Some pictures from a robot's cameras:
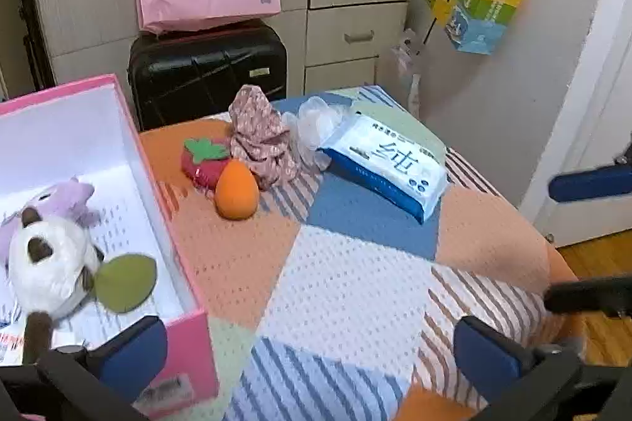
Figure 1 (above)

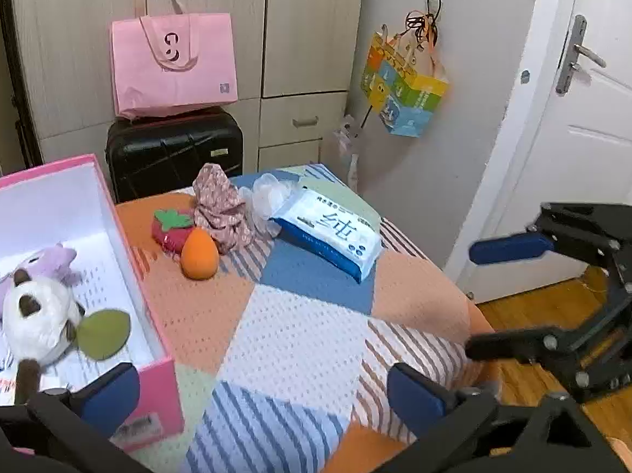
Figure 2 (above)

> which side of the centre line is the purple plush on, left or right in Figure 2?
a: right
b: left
b: left
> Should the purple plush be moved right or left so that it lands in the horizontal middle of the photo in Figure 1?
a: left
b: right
b: right
